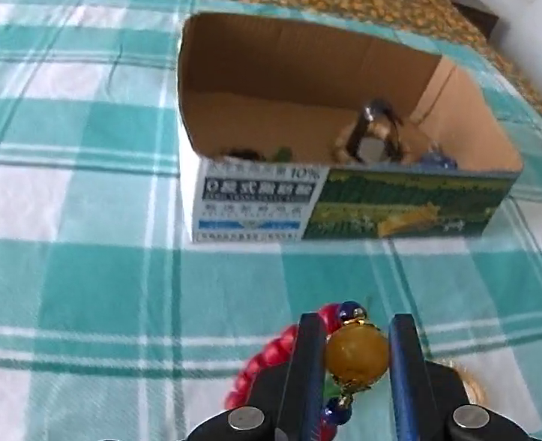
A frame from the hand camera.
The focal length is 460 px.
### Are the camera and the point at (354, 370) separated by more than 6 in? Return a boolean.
False

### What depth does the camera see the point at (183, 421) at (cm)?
Roughly 24.7 cm.

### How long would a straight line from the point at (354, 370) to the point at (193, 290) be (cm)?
Roughly 21.3 cm in a straight line.

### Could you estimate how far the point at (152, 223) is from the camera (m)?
Somewhere near 0.343 m.

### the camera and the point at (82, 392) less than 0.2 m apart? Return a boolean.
False

